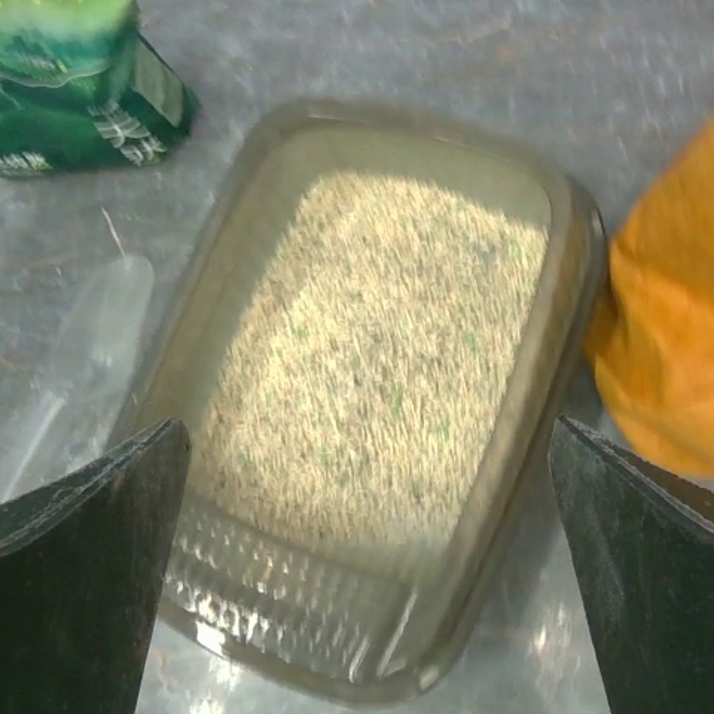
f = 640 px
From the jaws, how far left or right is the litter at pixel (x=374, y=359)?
right 0.2cm
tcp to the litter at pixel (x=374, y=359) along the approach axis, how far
21.1cm
